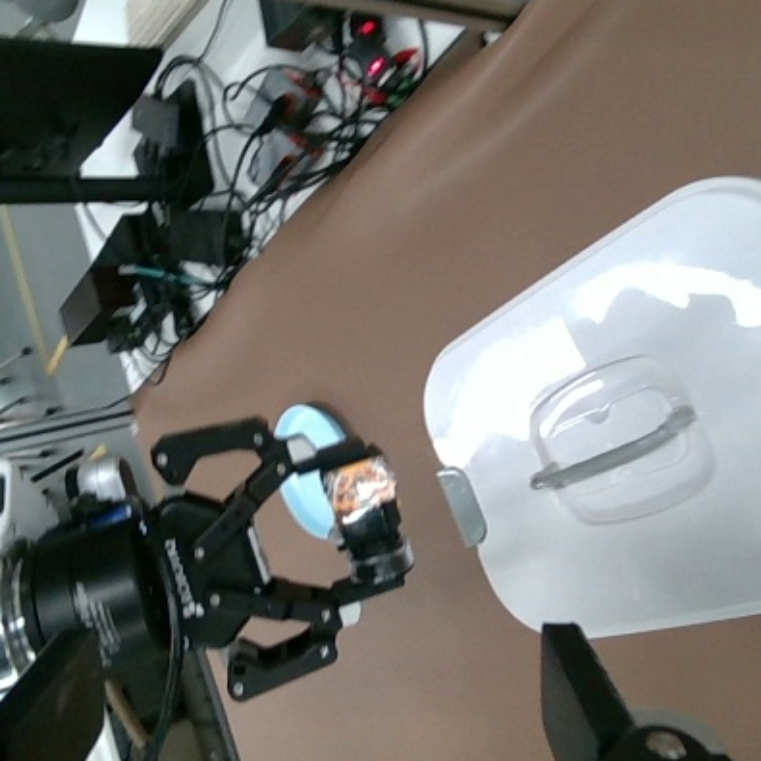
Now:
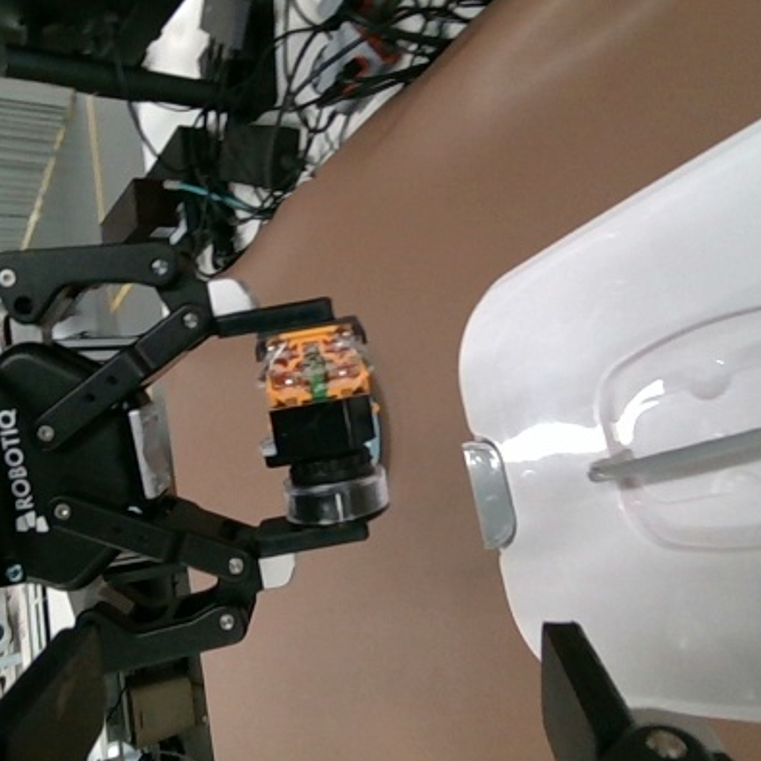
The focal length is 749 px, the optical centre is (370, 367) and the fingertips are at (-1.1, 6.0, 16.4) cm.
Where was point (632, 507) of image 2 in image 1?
[564, 501]
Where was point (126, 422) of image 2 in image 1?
[246, 537]
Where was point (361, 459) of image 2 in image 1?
[395, 537]
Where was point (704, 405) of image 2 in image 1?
[597, 427]
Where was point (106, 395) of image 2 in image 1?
[235, 523]
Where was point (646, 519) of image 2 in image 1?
[574, 507]
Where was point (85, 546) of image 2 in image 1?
[231, 619]
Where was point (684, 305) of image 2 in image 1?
[573, 361]
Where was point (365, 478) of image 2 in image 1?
[399, 549]
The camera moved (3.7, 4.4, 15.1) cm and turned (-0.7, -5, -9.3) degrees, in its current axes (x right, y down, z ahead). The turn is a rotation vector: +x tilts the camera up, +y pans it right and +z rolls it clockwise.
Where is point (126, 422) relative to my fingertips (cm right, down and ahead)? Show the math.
In image 1: (246, 537)
Lens distortion: small
Without the rotation = (246, 537) rotated by (0.7, 5, 9.3) degrees = (288, 509)
Parallax in x = 288 - 126 = 162 px
Pixels from centre = 288 - 370 = -82 px
Depth = (focal length * move right - pixels from centre * move ahead) / parallax = (749 * 3.7 - (-82) * 15.1) / 162 = (2771.3 - (-1238.2)) / 162 = 4009.5 / 162 = 24.8 cm
Right of the camera = (x - centre x) * depth / focal length = (126 - 370) * 24.8 / 749 = -8.1 cm
Down from the camera = (y - centre y) * depth / focal length = (422 - 367) * 24.8 / 749 = 1.8 cm
Offset = (right, down, depth) - fingertips = (-8.1, 1.8, 24.8) - (-1.1, 6.0, 16.4) = (-7.0, -4.2, 8.4) cm
Between the fingers? no
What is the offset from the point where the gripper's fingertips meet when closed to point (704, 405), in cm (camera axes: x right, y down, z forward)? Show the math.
In image 1: (597, 427)
Lens distortion: small
Without the rotation = (597, 427) rotated by (0.7, 5, 9.3) degrees = (657, 462)
Parallax in y = 462 - 405 = 57 px
Pixels from centre = 462 - 367 = 95 px
Depth = (focal length * move down - pixels from centre * move ahead) / parallax = (749 * 4.4 - 95 * 15.1) / 57 = (3295.6 - 1434.5) / 57 = 1861.1 / 57 = 32.7 cm
Right of the camera = (x - centre x) * depth / focal length = (704 - 370) * 32.7 / 749 = 14.6 cm
Down from the camera = (y - centre y) * depth / focal length = (405 - 367) * 32.7 / 749 = 1.7 cm
Offset = (right, down, depth) - fingertips = (14.6, 1.7, 32.7) - (-1.1, 6.0, 16.4) = (15.7, -4.3, 16.3) cm
Between the fingers? no
